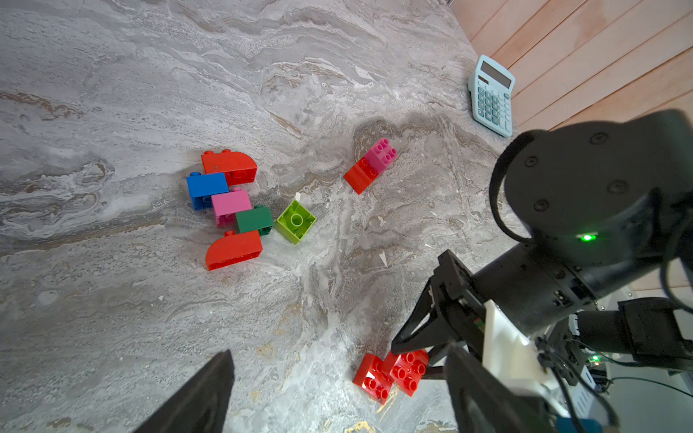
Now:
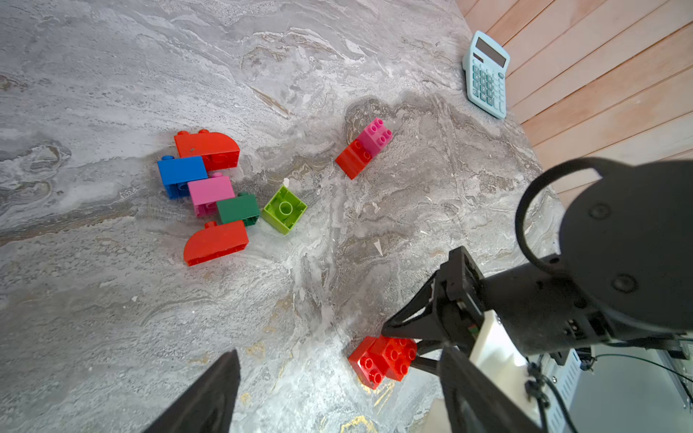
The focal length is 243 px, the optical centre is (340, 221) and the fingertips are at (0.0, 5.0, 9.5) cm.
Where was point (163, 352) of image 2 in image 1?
[183, 348]
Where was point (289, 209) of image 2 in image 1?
[299, 220]
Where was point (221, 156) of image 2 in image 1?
[240, 173]
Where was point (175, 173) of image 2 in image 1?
[200, 187]
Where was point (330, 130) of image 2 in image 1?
[339, 149]
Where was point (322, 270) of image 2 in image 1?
[329, 278]
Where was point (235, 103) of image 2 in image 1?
[254, 125]
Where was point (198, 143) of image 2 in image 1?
[221, 161]
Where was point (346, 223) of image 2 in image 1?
[353, 235]
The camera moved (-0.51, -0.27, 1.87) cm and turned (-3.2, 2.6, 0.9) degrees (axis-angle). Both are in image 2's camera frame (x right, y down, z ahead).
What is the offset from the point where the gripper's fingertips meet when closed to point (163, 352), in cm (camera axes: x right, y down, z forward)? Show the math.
Same point in image 1: (183, 348)
Lens distortion: small
Corrected for the turn = (183, 348) rotated by (3.2, -2.6, -0.9) degrees = (174, 337)
Shift in y = 337 - 352 = -15 px
Pixels from centre = 337 - 221 = 116 px
Depth = (focal length · move down - pixels from centre · move ahead) / shift = (243 · (-0.27) - 116 · 1.87) / (-15) = (-65.61 - 216.92) / (-15) = -282.53 / (-15) = 18.8 cm
Right of the camera ≈ -13.6 cm
Down from the camera ≈ 9.5 cm
Offset = (right, down, depth) - fingertips = (-13.6, 9.5, 18.8) - (0.0, 5.0, 9.5) = (-13.6, 4.5, 9.3) cm
Between the fingers? no
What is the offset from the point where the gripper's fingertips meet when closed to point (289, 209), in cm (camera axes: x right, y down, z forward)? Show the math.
Same point in image 1: (299, 220)
Lens distortion: small
Corrected for the turn = (299, 220) rotated by (3.2, -2.6, -0.9) degrees = (287, 207)
Shift in x = 287 - 289 = -2 px, too small to triangulate
Depth ≈ 23.9 cm
Right of the camera = (x - centre x) · depth / focal length = (289 - 340) · 23.9 / 243 = -5.0 cm
Down from the camera = (y - centre y) · depth / focal length = (209 - 221) · 23.9 / 243 = -1.2 cm
Offset = (right, down, depth) - fingertips = (-5.0, -1.2, 23.9) - (0.0, 5.0, 9.5) = (-5.0, -6.2, 14.4) cm
Between the fingers? no
